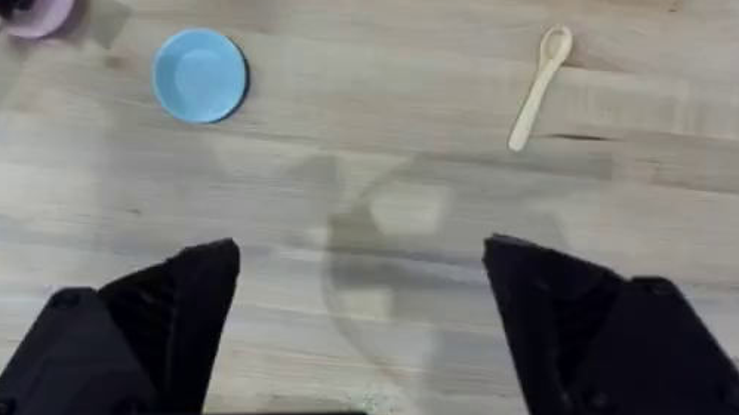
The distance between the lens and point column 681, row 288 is 474 millimeters.
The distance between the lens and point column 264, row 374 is 476 millimeters.
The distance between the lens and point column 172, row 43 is 453 millimeters.
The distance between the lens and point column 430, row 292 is 474 millimeters.
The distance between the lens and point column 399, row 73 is 465 millimeters.
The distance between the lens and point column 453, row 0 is 463 millimeters.
